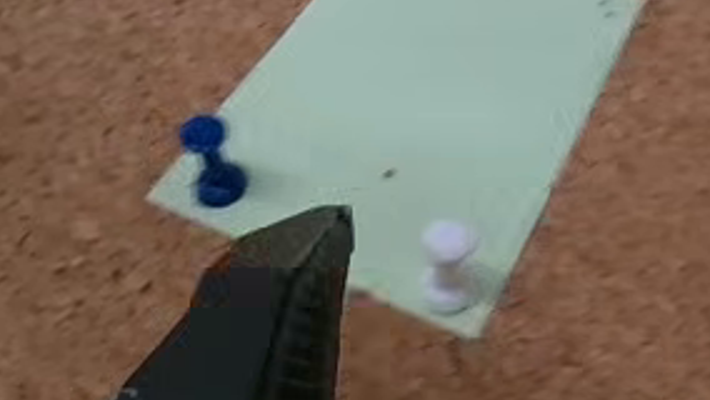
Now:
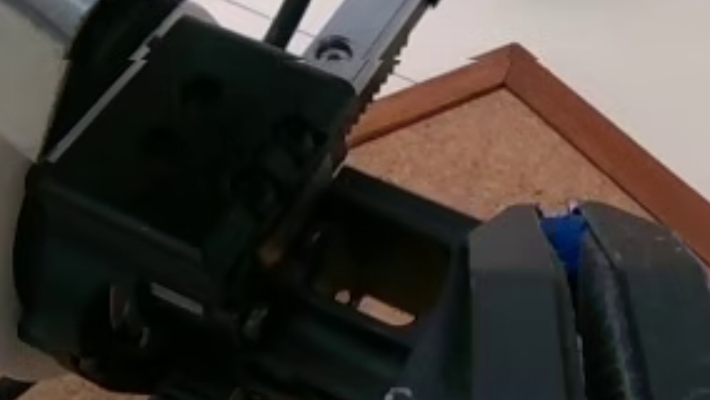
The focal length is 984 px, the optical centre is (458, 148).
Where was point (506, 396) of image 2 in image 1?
on the gripper
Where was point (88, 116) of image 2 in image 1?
out of view
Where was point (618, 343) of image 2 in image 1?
on the gripper
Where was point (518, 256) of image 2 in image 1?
on the gripper
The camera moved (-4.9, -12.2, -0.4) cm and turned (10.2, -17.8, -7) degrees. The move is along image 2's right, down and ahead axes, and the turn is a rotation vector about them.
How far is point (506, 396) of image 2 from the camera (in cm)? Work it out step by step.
In image 1: it moves with the camera, so can't triangulate
Depth ≈ 6.5 cm
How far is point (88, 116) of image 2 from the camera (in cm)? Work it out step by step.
In image 1: out of view, so can't triangulate
Depth ≈ 13.5 cm
